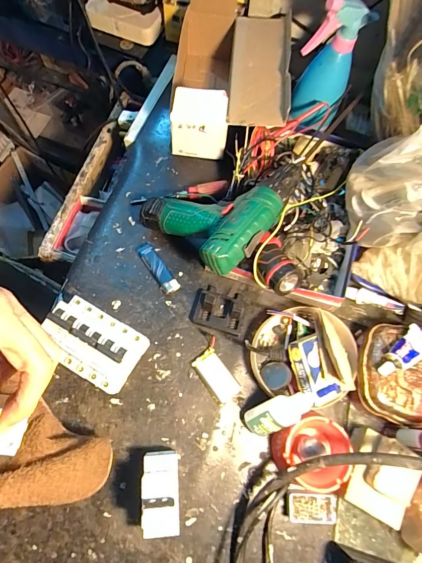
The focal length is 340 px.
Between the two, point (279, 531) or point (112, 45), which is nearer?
point (279, 531)

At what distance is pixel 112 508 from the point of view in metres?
0.397

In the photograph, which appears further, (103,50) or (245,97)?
(103,50)

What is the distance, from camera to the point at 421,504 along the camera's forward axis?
1.264 ft

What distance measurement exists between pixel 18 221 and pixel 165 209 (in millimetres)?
884

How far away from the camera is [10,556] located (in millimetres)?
377

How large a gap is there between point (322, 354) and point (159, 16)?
26.95 inches

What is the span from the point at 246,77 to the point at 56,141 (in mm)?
840

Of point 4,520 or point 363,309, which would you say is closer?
point 4,520

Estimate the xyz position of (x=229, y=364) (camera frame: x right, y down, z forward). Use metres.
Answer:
(0.026, 0.112, 0.458)

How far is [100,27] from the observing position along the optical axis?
2.156ft

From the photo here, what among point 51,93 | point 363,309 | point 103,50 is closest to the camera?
point 363,309

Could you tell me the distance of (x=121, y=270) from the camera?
49.4 cm

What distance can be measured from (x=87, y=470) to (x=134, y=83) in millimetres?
661

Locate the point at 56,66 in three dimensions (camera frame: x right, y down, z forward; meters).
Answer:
(-0.416, -0.578, 0.908)

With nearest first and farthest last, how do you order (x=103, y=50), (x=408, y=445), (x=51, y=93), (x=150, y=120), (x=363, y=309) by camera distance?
(x=408, y=445) → (x=363, y=309) → (x=150, y=120) → (x=103, y=50) → (x=51, y=93)

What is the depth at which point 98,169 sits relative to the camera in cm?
65.7

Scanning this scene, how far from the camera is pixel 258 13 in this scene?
60.0 centimetres

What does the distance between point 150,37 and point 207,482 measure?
0.758 metres

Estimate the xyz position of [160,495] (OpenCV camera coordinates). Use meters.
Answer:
(-0.052, 0.220, 0.348)

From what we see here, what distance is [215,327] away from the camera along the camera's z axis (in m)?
0.462

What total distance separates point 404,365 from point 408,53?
1.200 feet

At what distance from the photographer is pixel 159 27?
0.662 meters
